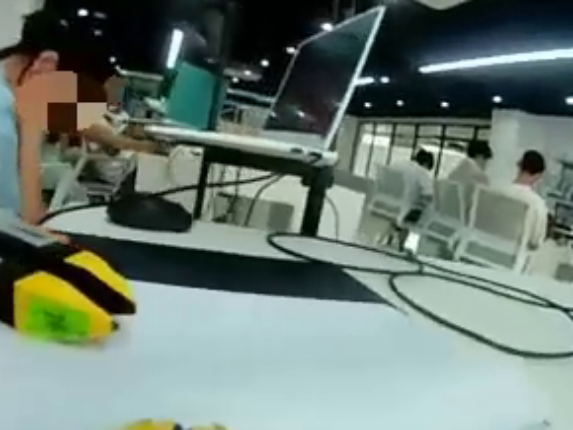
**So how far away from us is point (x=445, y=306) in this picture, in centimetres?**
About 40.6 centimetres.

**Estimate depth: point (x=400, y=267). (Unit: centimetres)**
About 54.0 centimetres.

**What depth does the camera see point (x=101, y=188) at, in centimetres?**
About 230.0 centimetres.

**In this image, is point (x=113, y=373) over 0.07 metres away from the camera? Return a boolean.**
True

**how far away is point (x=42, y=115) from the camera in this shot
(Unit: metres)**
About 0.664 metres.

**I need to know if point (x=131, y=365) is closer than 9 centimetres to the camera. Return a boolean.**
False

